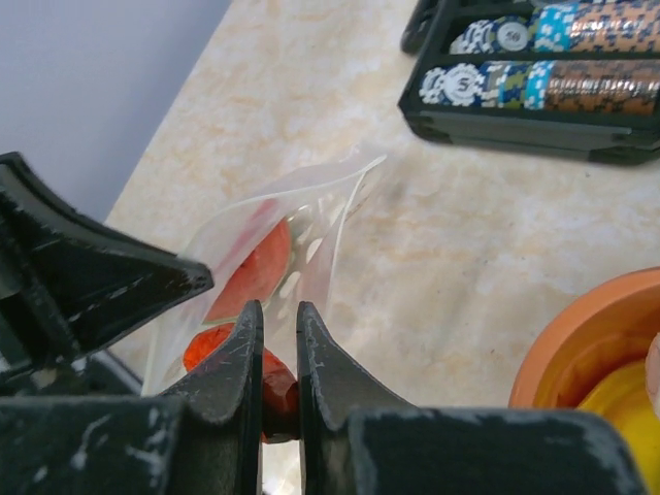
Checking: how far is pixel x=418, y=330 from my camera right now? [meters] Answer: Around 0.385 meters.
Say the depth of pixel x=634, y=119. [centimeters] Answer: Around 31.9 centimeters.
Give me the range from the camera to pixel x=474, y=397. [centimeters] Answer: Around 34.6 centimeters.
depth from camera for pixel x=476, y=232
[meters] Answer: Around 0.394 meters.
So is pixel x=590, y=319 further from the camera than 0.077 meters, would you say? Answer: Yes.
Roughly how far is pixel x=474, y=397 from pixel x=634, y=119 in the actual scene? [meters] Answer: Around 0.227 meters.
